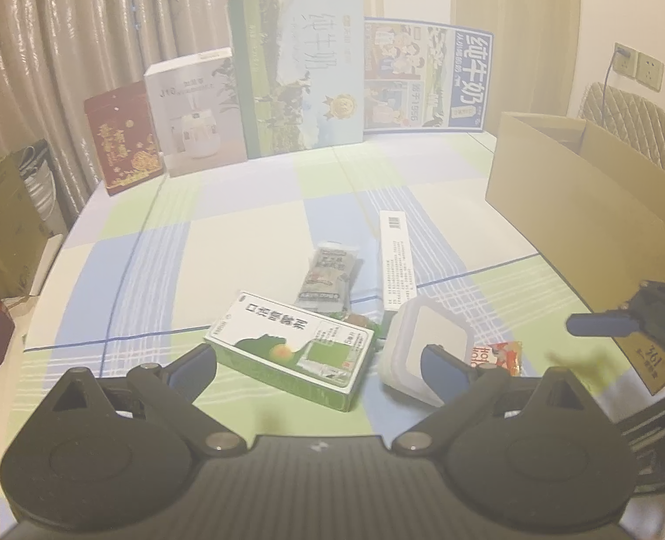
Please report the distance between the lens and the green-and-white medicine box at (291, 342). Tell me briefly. Roughly 23cm from the viewpoint.
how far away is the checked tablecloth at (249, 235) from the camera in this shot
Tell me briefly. Around 37cm.
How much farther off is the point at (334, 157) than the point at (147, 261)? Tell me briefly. By about 17cm.
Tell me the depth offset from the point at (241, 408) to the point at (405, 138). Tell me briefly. Approximately 35cm.
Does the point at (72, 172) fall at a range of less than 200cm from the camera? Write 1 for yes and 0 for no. 1
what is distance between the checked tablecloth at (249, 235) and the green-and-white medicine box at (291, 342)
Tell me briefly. Around 18cm.
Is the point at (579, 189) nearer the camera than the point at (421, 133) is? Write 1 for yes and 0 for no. 1
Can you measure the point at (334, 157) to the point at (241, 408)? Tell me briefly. About 41cm.
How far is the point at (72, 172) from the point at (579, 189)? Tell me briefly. Just about 167cm.
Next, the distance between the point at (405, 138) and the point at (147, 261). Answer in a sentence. The distance is about 48cm.
